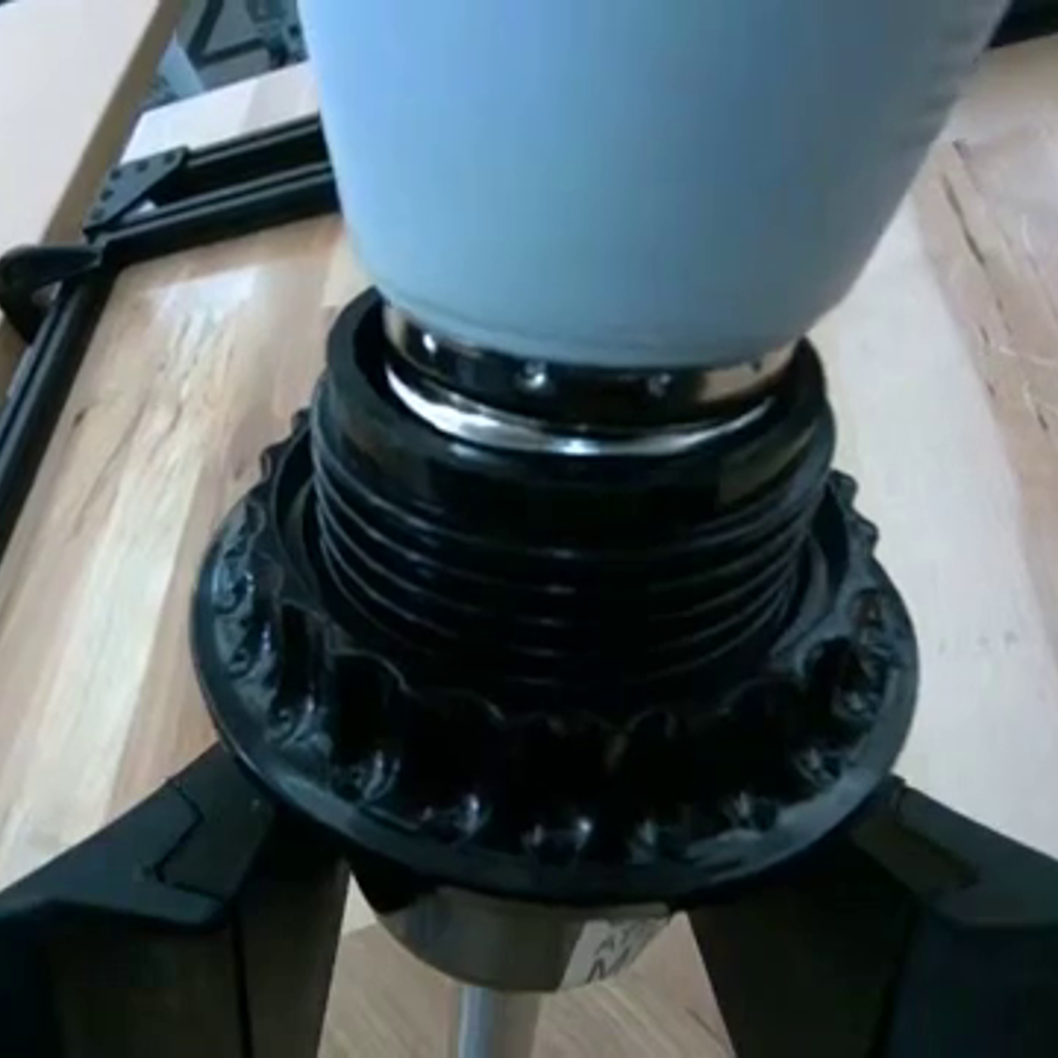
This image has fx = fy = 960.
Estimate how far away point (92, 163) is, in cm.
67.8
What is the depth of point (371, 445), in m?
0.06
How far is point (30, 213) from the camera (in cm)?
65.1
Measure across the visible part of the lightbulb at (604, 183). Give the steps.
Actual span ≈ 3.2 cm
Edges: (339, 183), (909, 183)
Span in the image = 909 − 339 = 570 px
